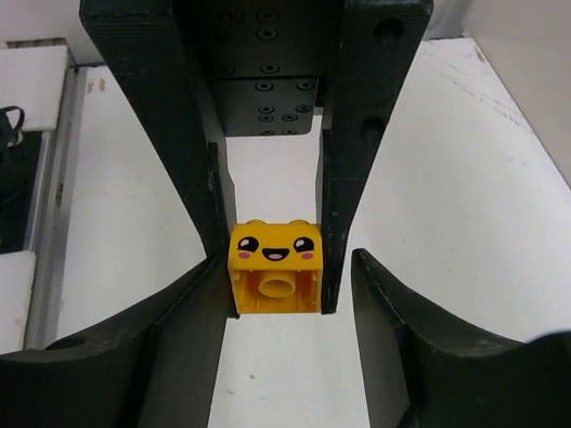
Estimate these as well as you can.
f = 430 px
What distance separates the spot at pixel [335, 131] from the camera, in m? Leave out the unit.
0.127

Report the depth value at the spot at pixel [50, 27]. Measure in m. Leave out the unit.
0.725

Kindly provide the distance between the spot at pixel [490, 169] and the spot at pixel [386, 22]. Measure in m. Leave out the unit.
0.584

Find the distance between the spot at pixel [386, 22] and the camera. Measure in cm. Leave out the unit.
10.2

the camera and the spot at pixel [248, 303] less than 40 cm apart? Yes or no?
Yes.

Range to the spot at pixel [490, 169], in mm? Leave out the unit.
615

